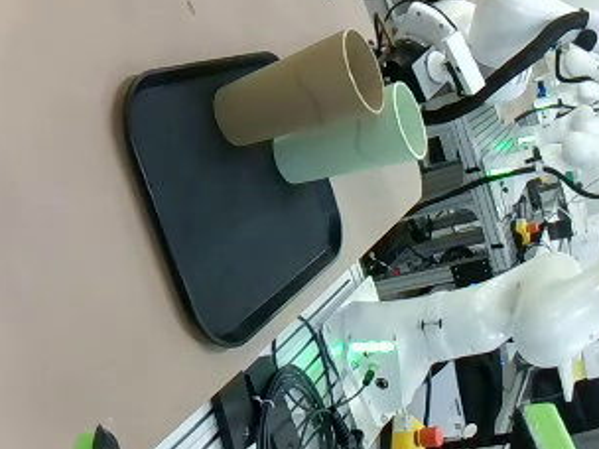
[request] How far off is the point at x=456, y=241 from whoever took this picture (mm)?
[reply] Roughly 2870 mm from the viewpoint.
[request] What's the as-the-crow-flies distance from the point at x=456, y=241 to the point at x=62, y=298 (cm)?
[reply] 250.9 cm or so.
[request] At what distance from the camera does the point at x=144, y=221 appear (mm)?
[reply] Its depth is about 595 mm.
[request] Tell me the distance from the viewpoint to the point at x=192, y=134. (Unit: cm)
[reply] Looks like 68.1 cm.
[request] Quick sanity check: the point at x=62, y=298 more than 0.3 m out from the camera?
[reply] yep
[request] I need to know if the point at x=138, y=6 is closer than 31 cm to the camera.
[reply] nope
